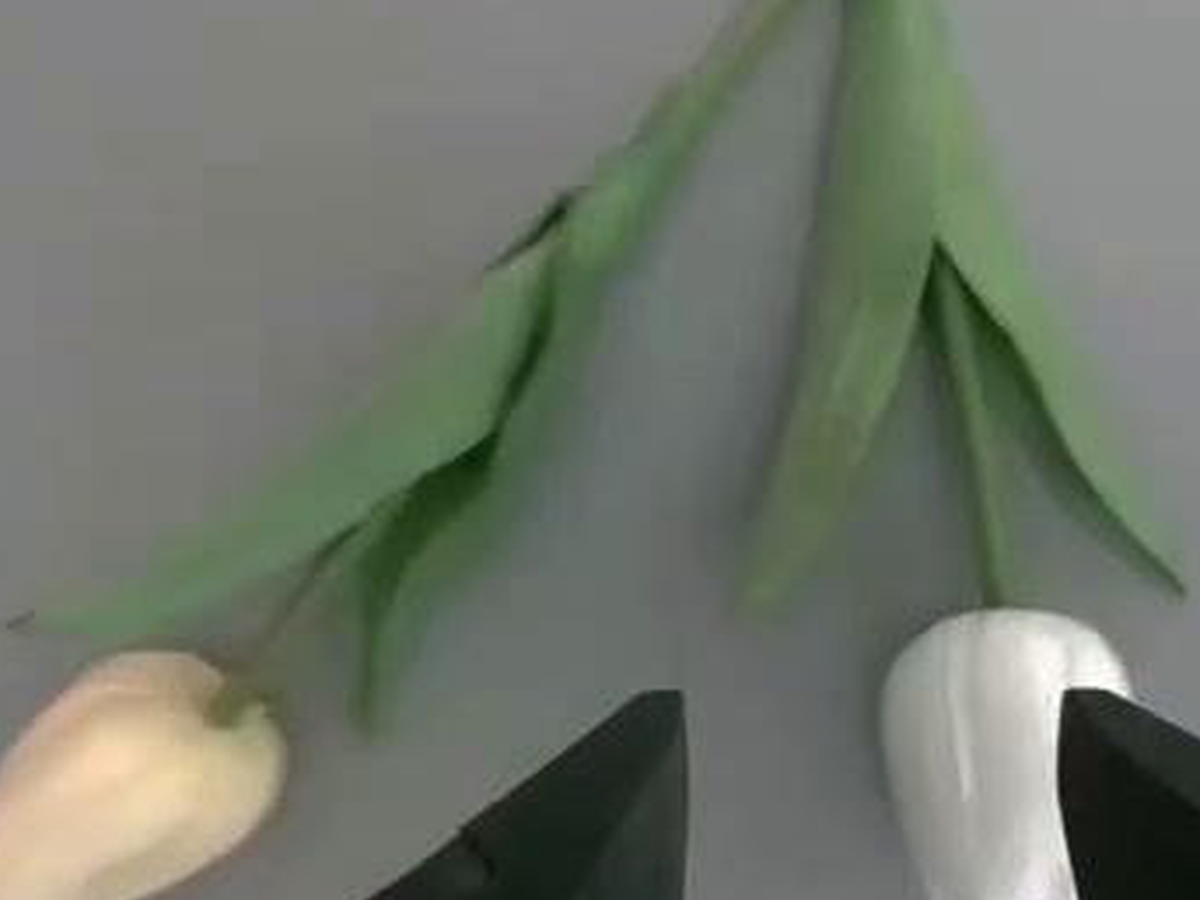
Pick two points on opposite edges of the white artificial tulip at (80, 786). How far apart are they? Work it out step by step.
Actual size ≈ 2.7 cm
Edges: (25, 731), (176, 882)
Size in the image = sqrt((176 - 25)^2 + (882 - 731)^2) = 214 px
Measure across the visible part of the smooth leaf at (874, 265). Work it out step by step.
Actual size ≈ 1.4 cm
Edges: (817, 256), (924, 273)
Size in the image = sqrt((924 - 817)^2 + (273 - 256)^2) = 108 px
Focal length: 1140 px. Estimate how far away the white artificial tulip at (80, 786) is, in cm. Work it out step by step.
Depth = focal length * actual size / size in the image = 1140 * 2.7 / 214 = 14.4 cm
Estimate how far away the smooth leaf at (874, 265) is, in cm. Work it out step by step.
Depth = focal length * actual size / size in the image = 1140 * 1.4 / 108 = 14.8 cm
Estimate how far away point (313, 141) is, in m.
0.152
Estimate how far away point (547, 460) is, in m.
0.161
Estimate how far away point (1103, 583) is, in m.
0.164
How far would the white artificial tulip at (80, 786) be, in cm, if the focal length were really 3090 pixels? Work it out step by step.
Depth = focal length * actual size / size in the image = 3090 * 2.7 / 214 = 39.0 cm
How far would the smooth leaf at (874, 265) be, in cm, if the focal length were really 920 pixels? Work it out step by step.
Depth = focal length * actual size / size in the image = 920 * 1.4 / 108 = 11.9 cm
